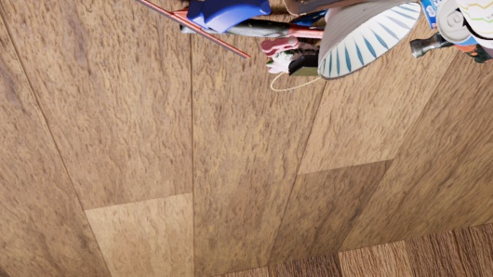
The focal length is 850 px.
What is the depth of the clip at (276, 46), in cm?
128.8
